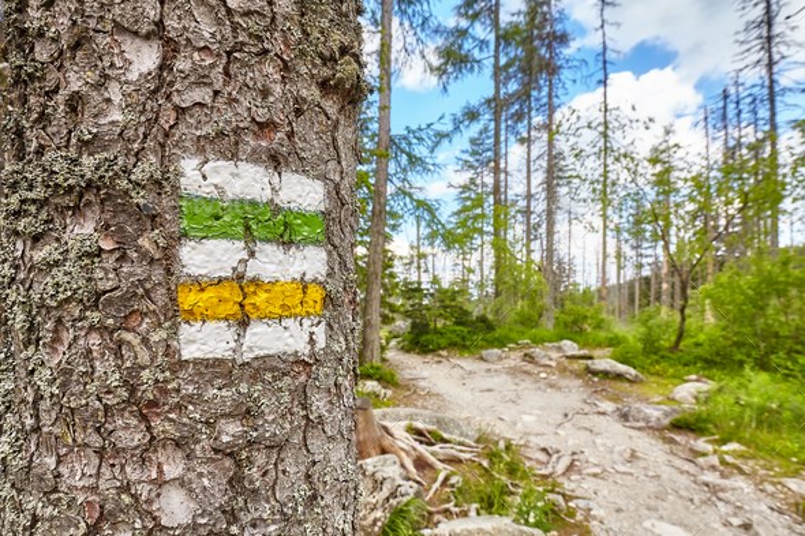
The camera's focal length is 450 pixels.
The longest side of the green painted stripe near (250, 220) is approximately 143 millimeters.
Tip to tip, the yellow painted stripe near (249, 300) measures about 147 millimeters.
